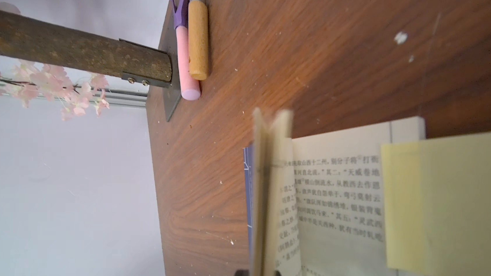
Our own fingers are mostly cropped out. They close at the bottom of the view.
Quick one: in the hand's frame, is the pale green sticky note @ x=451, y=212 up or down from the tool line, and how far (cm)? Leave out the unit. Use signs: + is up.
3.7

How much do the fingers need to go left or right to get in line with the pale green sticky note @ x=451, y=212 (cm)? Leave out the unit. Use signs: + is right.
8.2

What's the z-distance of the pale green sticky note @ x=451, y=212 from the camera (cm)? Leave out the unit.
7.9

